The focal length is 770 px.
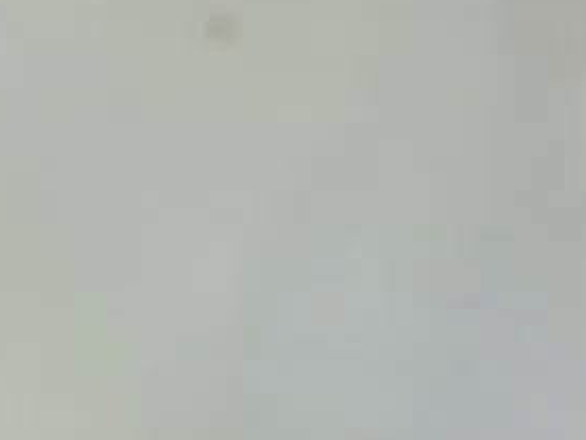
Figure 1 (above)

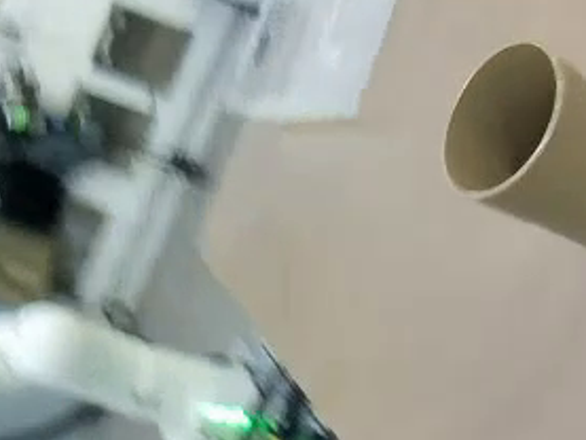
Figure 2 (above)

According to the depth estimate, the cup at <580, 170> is 14 inches from the camera.
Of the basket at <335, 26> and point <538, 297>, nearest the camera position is point <538, 297>.
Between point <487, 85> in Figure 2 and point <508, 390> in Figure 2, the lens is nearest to point <487, 85> in Figure 2.
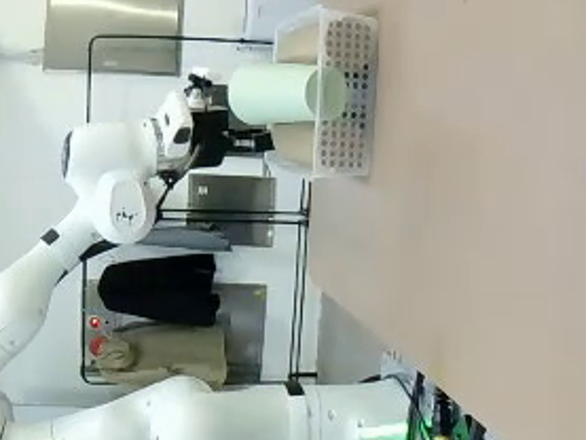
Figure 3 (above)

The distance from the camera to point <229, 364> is 170 inches.
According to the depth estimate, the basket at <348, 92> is 36 inches from the camera.
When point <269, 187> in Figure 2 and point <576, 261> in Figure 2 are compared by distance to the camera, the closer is point <576, 261> in Figure 2.
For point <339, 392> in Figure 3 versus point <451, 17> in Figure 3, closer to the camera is point <451, 17> in Figure 3.
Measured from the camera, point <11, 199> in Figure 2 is 154 inches away.
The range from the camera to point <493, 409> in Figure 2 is 21 inches.
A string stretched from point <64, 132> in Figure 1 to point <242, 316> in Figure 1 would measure 7 inches.
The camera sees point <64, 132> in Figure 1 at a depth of 18 inches.
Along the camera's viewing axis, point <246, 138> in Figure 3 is 45 inches out.
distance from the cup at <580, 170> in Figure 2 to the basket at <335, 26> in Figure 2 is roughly 22 inches
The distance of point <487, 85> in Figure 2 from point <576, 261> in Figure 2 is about 7 inches.
